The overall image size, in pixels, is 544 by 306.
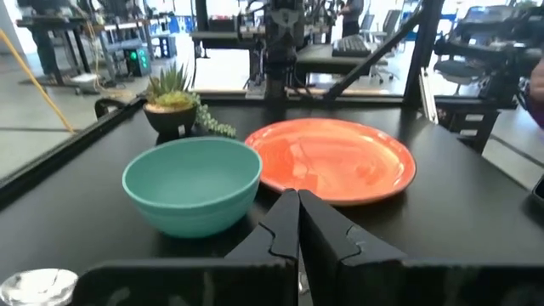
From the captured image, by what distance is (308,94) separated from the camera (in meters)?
0.756

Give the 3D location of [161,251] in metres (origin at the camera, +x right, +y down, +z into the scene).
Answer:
(-0.122, 0.103, 0.294)

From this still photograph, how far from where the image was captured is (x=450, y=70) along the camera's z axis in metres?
3.148

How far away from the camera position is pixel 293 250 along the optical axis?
0.063 m

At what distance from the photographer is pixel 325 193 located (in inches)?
14.51

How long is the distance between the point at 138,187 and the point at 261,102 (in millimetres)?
490

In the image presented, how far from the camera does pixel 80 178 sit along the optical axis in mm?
418

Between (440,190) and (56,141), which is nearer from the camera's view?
(440,190)

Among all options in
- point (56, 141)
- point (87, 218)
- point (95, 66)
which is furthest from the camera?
point (95, 66)

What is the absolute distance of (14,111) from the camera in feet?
10.541

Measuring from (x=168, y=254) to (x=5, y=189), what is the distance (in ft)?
0.903

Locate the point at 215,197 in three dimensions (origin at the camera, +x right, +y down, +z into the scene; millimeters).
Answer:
(-78, 56, 363)

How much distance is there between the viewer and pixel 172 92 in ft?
1.803

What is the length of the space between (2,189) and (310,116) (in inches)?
21.89

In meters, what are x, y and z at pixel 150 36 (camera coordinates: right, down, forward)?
(-2.180, -2.105, 4.816)

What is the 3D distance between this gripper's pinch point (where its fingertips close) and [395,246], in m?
0.241

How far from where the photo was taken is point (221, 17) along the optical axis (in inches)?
44.01

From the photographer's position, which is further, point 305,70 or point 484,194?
point 305,70

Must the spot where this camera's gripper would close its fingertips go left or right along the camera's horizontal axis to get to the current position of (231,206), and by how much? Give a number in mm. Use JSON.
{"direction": "left", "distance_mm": 53}

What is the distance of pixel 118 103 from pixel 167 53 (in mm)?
5143

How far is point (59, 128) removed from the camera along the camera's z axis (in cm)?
279.2

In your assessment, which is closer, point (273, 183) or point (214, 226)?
point (214, 226)

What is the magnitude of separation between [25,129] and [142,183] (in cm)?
342.6

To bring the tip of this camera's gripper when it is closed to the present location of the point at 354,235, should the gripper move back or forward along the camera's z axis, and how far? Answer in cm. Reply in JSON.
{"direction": "back", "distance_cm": 4.1}

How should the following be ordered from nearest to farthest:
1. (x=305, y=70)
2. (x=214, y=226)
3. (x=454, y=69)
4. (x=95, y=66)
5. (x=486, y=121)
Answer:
(x=214, y=226) → (x=486, y=121) → (x=305, y=70) → (x=454, y=69) → (x=95, y=66)

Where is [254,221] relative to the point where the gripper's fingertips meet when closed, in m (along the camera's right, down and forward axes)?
(-0.034, 0.062, 0.227)

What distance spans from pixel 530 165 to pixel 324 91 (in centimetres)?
247.5
